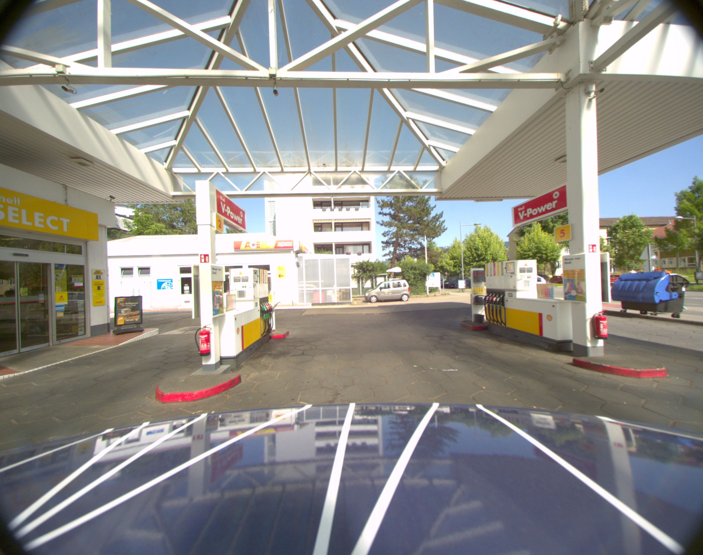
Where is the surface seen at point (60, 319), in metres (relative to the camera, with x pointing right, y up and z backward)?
(-7.70, -1.03, -6.49)

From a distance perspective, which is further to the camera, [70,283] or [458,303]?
[458,303]

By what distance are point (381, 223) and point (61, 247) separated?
29885 millimetres

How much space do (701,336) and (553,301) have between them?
195 inches

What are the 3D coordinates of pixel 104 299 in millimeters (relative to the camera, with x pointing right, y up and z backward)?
(-7813, -593, -7773)

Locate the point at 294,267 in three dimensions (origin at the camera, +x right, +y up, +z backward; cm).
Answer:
(-384, 82, -1618)

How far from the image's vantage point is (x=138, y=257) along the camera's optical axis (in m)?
15.7

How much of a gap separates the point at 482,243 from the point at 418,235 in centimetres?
967

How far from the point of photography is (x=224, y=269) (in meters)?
15.4

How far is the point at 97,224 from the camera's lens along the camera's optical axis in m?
7.37

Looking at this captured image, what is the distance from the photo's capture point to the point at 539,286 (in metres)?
5.85

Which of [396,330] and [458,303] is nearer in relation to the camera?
[396,330]

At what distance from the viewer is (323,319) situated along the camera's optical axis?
11.8 meters

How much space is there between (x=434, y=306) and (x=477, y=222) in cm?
2283

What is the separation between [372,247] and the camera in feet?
93.9

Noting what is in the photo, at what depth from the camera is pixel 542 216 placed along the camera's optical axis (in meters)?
5.27

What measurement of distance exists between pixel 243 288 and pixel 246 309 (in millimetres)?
469

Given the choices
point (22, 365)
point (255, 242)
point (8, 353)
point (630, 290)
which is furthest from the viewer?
point (255, 242)

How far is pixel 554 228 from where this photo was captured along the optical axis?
50895 mm

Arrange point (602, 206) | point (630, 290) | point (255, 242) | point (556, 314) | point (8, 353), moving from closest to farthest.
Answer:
point (602, 206) → point (556, 314) → point (8, 353) → point (630, 290) → point (255, 242)

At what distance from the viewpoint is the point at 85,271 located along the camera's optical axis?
714 centimetres

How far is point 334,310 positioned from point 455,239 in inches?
1871
